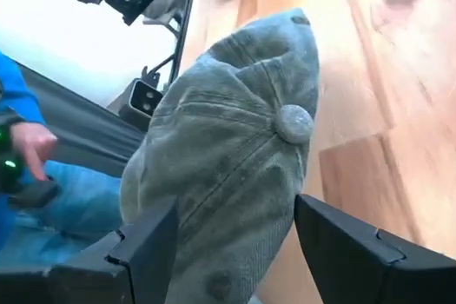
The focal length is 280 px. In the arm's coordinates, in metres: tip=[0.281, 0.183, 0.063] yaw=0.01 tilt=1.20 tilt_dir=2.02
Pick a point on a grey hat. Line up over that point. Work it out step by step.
Grey hat: pixel (221, 155)
Spot straight below the gripper: (241, 204)
Offset right in the image: about 0.001 m
Offset up in the image: about 0.018 m
Image right, in the arm's axes = (cos(yaw), sin(yaw)) = (cos(0.01), sin(0.01)) = (1.000, 0.010)
Image up, in the arm's axes = (-sin(yaw), cos(yaw)) = (-0.010, 1.000)
Move = offset right * image right + offset up * image up = 0.001 * (1.000, 0.010) + 0.018 * (-0.010, 1.000) = (0.001, 0.018) m
Target = tip + move = (0.281, 0.183) + (0.001, 0.018) = (0.282, 0.201) m
Length of the move = sqrt(0.001^2 + 0.018^2) = 0.018 m
Already lined up (within 0.02 m)? 0.018 < 0.02, so yes
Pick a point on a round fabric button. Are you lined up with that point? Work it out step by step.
Round fabric button: pixel (294, 120)
Spot straight below the gripper: (241, 204)
Offset right in the image: about 0.027 m
Offset up in the image: about 0.030 m
Image right, in the arm's axes = (cos(yaw), sin(yaw)) = (cos(0.01), sin(0.01)) = (1.000, 0.010)
Image up, in the arm's axes = (-sin(yaw), cos(yaw)) = (-0.010, 1.000)
Move = offset right * image right + offset up * image up = 0.027 * (1.000, 0.010) + 0.030 * (-0.010, 1.000) = (0.027, 0.030) m
Target = tip + move = (0.281, 0.183) + (0.027, 0.030) = (0.308, 0.213) m
Length of the move = sqrt(0.027^2 + 0.030^2) = 0.040 m
Lined up (within 0.02 m)? 0.040 >= 0.02, so no
